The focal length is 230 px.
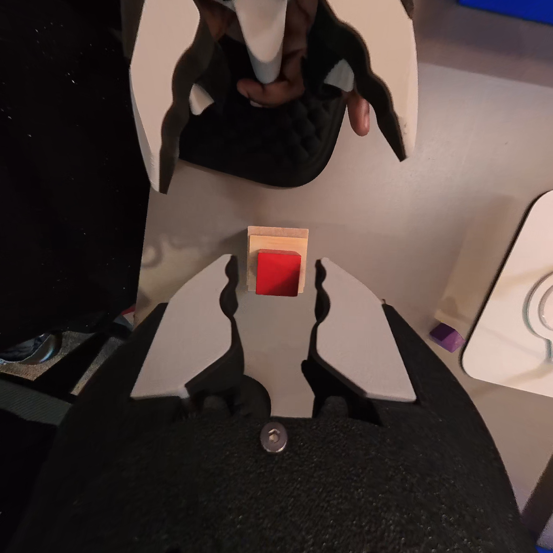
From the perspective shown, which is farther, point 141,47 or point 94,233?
point 94,233

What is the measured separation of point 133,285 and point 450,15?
1.398ft

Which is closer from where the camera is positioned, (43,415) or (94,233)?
(94,233)

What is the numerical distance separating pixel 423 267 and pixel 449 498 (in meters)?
0.257

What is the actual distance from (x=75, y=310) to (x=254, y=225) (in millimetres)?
222

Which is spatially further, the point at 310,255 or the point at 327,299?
the point at 310,255

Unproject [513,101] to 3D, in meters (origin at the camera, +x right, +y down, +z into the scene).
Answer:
(0.230, -0.170, 0.226)

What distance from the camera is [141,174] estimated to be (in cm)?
22.8

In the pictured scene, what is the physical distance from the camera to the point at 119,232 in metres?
0.238

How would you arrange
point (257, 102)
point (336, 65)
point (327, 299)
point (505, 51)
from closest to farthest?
point (327, 299) → point (336, 65) → point (257, 102) → point (505, 51)

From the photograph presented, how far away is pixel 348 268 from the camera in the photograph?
25.3 cm

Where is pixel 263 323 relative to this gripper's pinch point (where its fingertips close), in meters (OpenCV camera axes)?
(-0.015, 0.063, 0.118)

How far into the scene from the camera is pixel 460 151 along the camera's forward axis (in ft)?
0.765

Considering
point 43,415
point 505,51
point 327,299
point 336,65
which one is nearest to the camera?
point 327,299

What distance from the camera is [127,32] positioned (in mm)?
106

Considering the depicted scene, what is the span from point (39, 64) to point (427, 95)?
33.7 cm

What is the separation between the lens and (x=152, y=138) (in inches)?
4.47

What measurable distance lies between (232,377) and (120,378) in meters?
0.031

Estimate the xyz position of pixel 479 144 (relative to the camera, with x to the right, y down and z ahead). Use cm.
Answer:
(20.4, -13.2, 23.3)

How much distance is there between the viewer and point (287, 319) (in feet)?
0.860

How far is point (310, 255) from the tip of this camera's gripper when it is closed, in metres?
0.112

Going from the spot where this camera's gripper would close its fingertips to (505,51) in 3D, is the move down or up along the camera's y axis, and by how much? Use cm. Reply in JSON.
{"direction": "up", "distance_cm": 20.1}

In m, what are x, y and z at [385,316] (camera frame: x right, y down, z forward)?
(0.040, 0.015, 0.086)

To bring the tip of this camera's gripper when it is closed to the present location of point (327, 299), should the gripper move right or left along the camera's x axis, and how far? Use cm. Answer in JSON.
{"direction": "right", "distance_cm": 2.1}

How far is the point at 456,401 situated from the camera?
6.0 centimetres

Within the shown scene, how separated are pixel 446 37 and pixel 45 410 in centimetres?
62.1

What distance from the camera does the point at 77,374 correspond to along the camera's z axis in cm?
40.3
